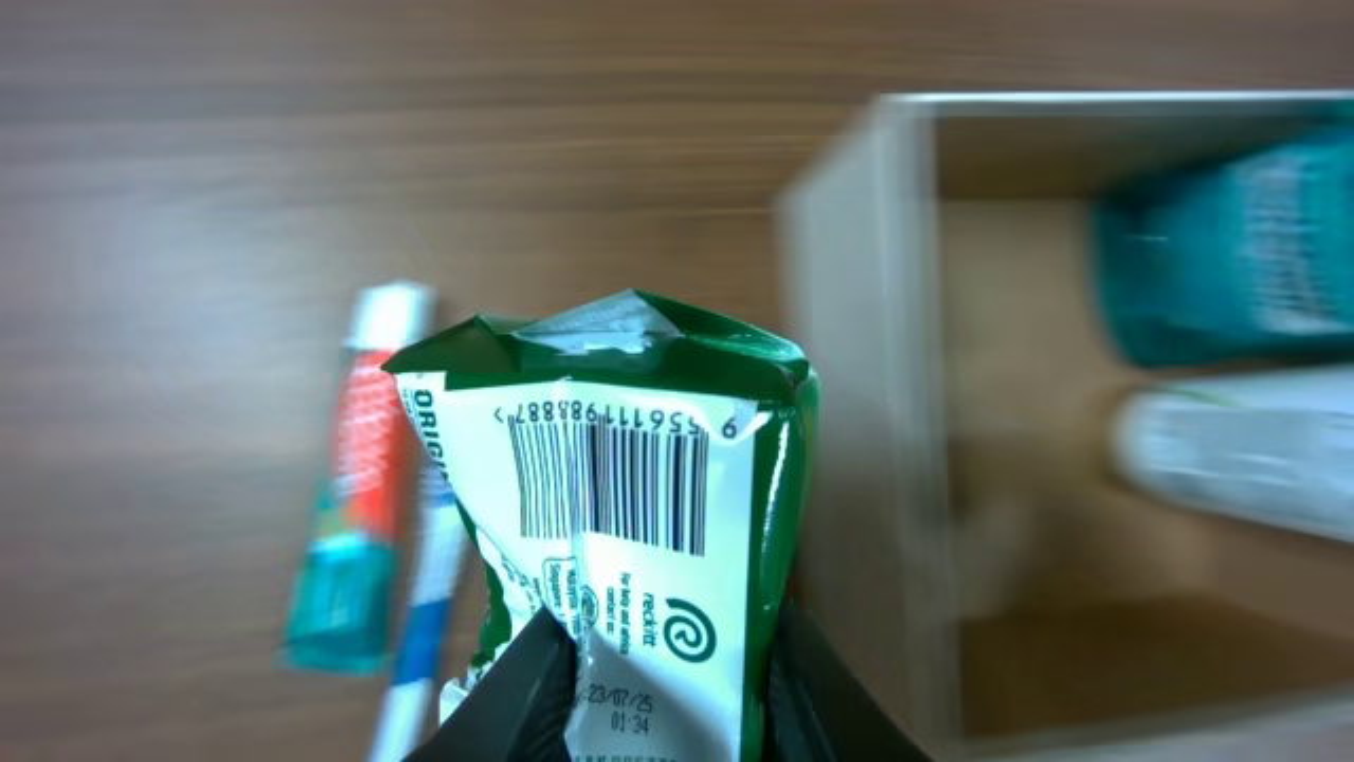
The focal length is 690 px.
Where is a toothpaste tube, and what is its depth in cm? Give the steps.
Position in the image: (345, 585)
Edges: (332, 668), (387, 285)
Size in pixels = sqrt((387 - 332)**2 + (668 - 285)**2) = 387 px
Physical size ~ 14.4 cm
Depth = focal length * physical size / size in pixels = 690 * 14.4 / 387 = 25.7 cm
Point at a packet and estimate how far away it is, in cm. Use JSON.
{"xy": [614, 420], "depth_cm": 7.3}
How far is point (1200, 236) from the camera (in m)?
0.24
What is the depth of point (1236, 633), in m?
0.27
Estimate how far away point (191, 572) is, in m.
0.25
